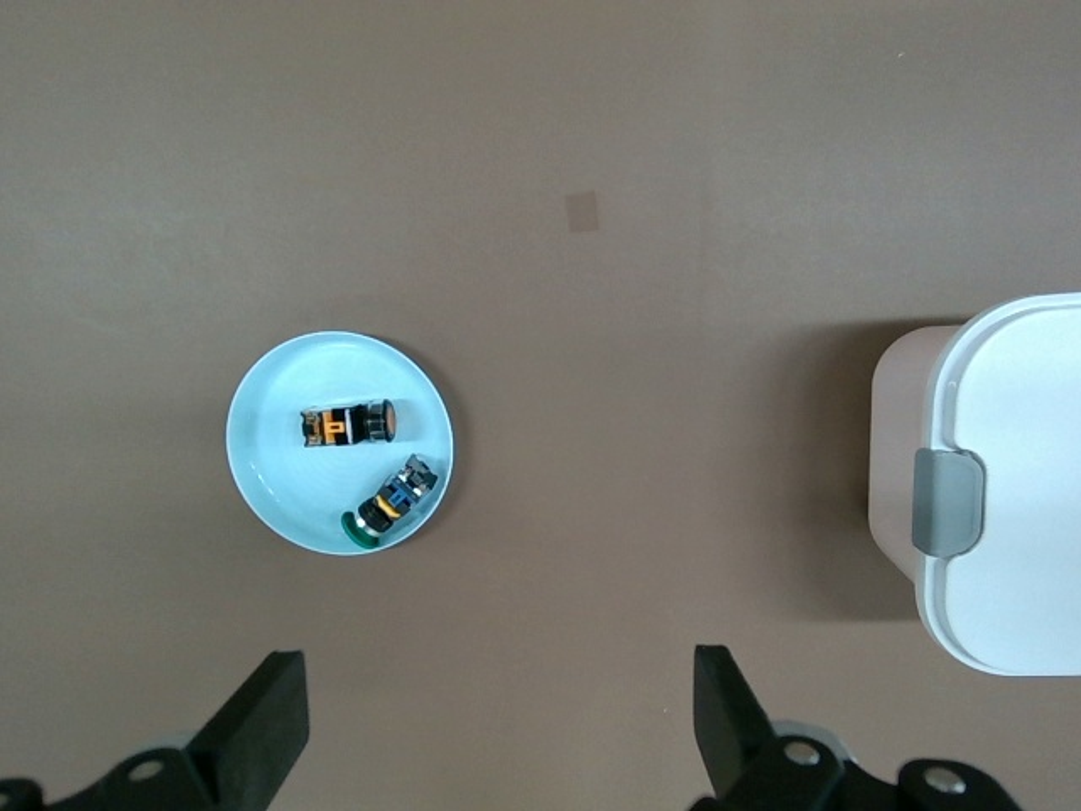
(1) Width of the light blue dish greater than 30 centimeters?
1: No
2: Yes
Solution: 1
(2) Between the green cap and the closed white lunch box, which is further from where the shot was taken?
1: the green cap
2: the closed white lunch box
Solution: 1
(3) Please report the distance between the lens and the orange switch.
1: 25.8 centimeters
2: 50.5 centimeters
Solution: 2
